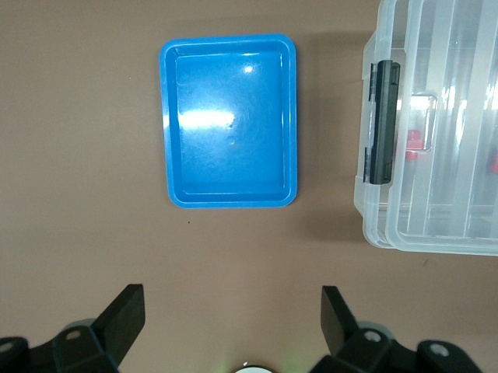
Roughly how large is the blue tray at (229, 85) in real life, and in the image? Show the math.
Physical size: about 32.8 cm
Edge pixels: (226, 36), (231, 206)
Size in pixels = sqrt((231 - 226)^2 + (206 - 36)^2) = 170 px
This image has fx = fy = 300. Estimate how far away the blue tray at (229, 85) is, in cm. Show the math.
Depth = focal length * physical size / size in pixels = 300 * 32.8 / 170 = 57.9 cm
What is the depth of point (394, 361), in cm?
9.8
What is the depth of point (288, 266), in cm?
66.4
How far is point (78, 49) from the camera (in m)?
0.611
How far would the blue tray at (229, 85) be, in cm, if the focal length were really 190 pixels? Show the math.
Depth = focal length * physical size / size in pixels = 190 * 32.8 / 170 = 36.7 cm
